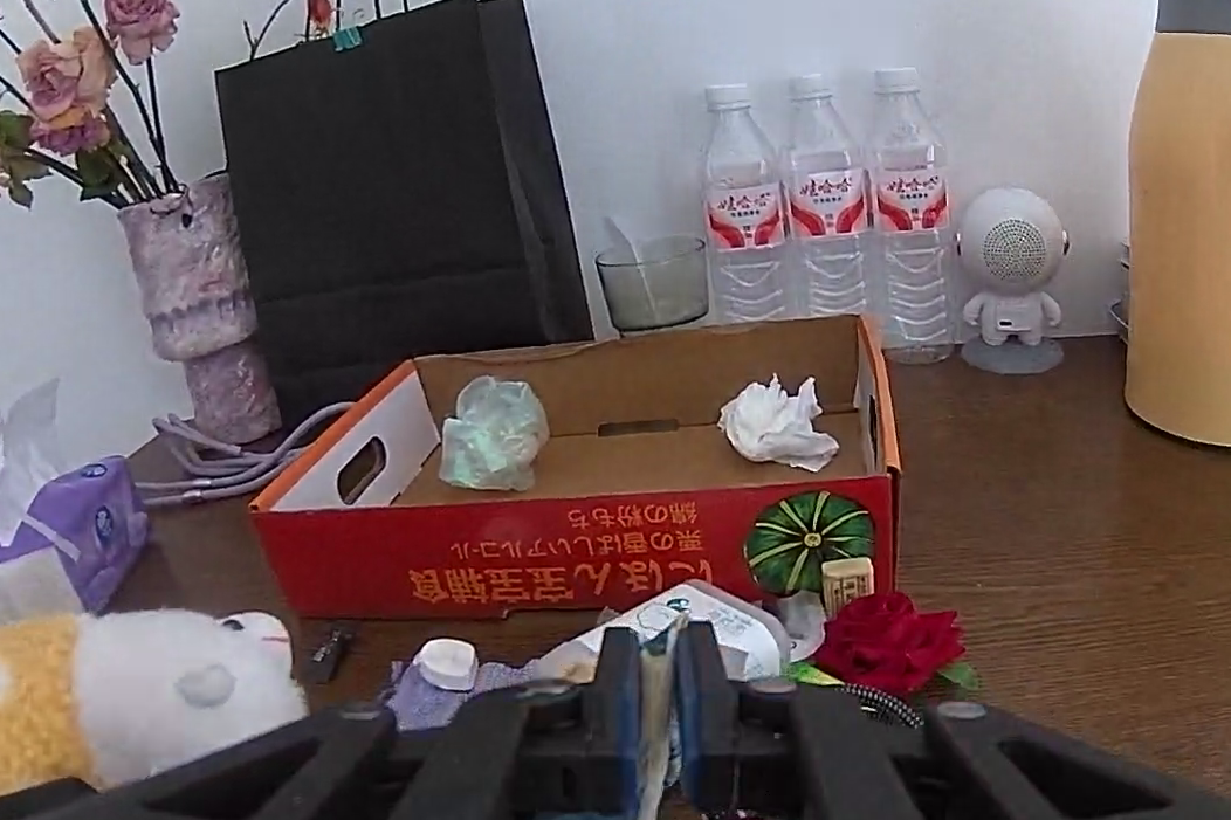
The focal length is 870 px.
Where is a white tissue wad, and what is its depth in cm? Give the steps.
Position in the image: (767, 424)
Edges: (734, 446), (819, 414)
Size in pixels = √((819 − 734)² + (446 − 414)²) = 91 px
Real size ≈ 5.7 cm
Distance = focal length × real size / size in pixels = 870 × 5.7 / 91 = 54.5 cm
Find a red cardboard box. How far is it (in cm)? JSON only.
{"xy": [642, 497], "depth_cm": 37.9}
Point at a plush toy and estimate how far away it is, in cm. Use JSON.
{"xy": [116, 698], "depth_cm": 19.4}
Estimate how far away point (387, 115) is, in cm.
58.0
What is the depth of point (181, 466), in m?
0.70
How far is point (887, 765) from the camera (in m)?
0.08
